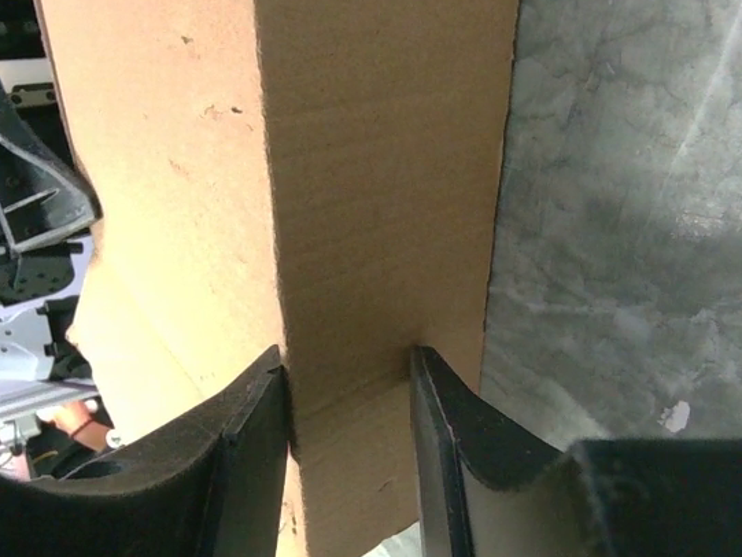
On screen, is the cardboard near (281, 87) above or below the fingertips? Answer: above
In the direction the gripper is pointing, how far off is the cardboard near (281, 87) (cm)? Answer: 1.0 cm
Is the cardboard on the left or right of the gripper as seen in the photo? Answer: left
